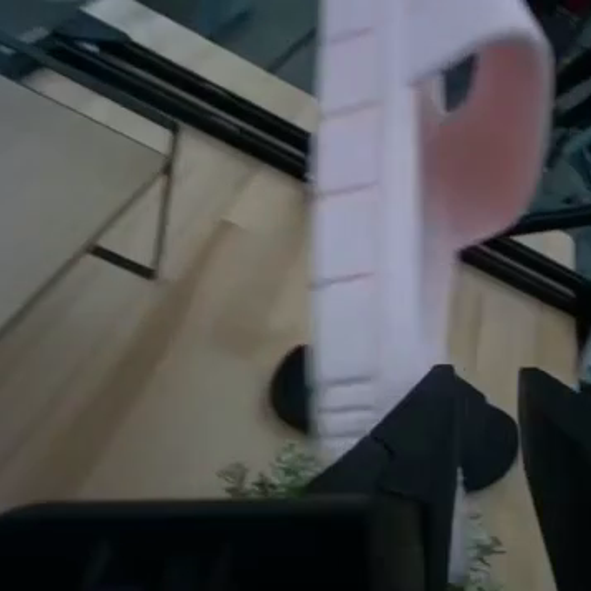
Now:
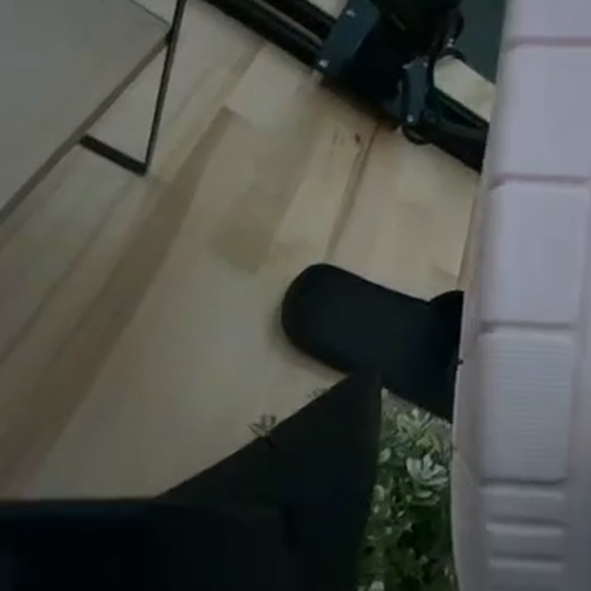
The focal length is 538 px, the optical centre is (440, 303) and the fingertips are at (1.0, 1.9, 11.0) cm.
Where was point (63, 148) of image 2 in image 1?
[75, 255]
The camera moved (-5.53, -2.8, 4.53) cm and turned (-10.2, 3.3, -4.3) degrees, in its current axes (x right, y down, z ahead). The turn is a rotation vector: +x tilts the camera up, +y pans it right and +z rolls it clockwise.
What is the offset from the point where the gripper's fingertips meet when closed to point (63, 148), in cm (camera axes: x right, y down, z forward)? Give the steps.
Same point in image 1: (75, 255)
Lens distortion: small
Without the rotation = (75, 255) rotated by (10.2, -3.3, 4.3) degrees = (21, 120)
Disparity in x = 21 - 63 = -42 px
Pixels from centre = 21 - 440 = -419 px
Depth = (focal length * move right - pixels from centre * move ahead) / disparity = (538 * (-5.53) - (-419) * 4.53) / (-42) = (-2975.14 - (-1898.07)) / (-42) = -1077.07 / (-42) = 25.6 cm
Right of the camera ≈ -18.2 cm
Down from the camera ≈ -7.5 cm
Offset = (right, down, depth) - fingertips = (-18.2, -7.5, 25.6) - (1.0, 1.9, 11.0) = (-19.2, -9.4, 14.6) cm
Between the fingers? no
